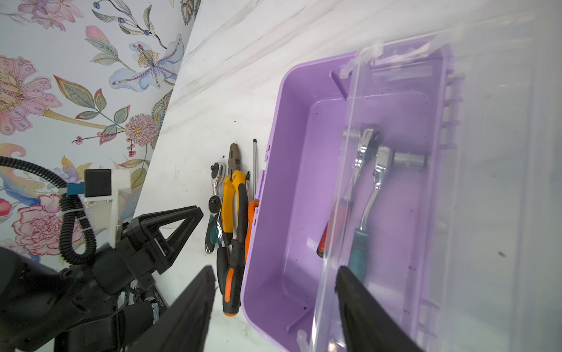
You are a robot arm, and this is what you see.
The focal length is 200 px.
nearer item, pixel x=363, y=38 vs pixel x=98, y=340:
Pixel x=363, y=38
pixel x=363, y=38 ↔ pixel x=123, y=15 distance:
593 mm
pixel x=213, y=36 vs pixel x=227, y=124 farther:
Pixel x=213, y=36
depth separation pixel x=214, y=213 to pixel x=123, y=15:
164 mm
straight-line distance pixel x=98, y=340 to pixel x=214, y=213:
266 mm
range to pixel x=260, y=129:
342 mm
